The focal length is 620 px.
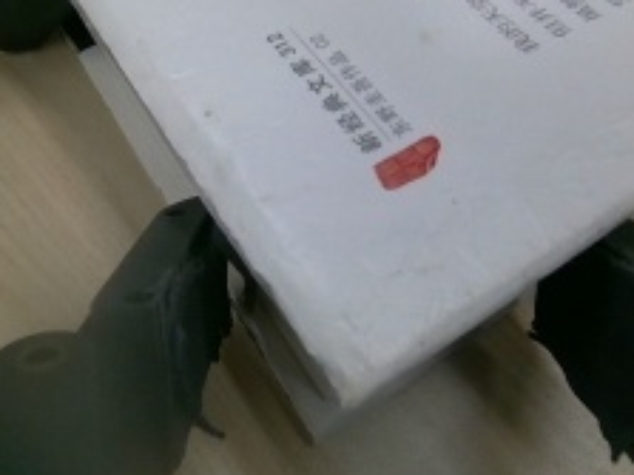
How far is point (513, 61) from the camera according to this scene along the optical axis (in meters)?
0.074

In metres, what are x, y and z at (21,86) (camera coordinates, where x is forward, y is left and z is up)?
(0.137, 0.066, 0.034)

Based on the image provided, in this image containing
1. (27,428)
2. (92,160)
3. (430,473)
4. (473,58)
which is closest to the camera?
(27,428)

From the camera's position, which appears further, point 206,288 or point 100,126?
point 100,126

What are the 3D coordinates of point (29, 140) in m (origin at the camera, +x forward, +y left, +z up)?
(0.131, 0.061, 0.021)

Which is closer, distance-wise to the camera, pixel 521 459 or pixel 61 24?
pixel 521 459

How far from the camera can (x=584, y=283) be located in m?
0.077

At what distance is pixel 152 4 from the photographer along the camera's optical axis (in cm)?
8.0

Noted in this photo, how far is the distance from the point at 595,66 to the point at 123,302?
6.1cm

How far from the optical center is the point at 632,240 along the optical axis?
0.076 metres

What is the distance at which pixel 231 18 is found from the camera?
7.9cm

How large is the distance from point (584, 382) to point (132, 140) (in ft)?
0.318

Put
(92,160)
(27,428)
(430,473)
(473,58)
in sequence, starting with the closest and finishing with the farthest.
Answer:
(27,428)
(473,58)
(430,473)
(92,160)

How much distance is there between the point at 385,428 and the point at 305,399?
15 mm

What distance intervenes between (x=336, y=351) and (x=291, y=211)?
16 millimetres

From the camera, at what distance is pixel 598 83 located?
71 mm

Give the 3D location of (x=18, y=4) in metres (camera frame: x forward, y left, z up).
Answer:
(0.123, 0.060, 0.047)

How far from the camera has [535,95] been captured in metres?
0.071

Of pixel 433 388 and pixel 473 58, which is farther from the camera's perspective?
pixel 433 388

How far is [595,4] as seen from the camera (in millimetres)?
76

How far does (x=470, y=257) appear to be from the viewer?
6.4 cm

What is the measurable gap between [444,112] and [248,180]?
0.024 m
